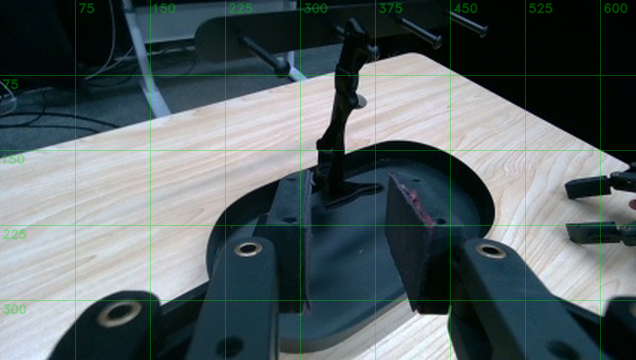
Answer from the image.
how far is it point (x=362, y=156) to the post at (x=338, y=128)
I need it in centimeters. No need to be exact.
12
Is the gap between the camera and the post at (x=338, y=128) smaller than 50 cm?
Yes.
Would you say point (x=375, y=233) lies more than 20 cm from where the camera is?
Yes.
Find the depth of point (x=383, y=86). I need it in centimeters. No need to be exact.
55
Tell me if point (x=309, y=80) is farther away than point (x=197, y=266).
Yes.
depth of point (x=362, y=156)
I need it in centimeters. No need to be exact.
38
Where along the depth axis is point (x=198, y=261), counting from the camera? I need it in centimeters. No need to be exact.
29
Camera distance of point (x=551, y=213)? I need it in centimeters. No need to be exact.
37
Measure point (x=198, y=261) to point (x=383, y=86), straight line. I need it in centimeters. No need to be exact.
41
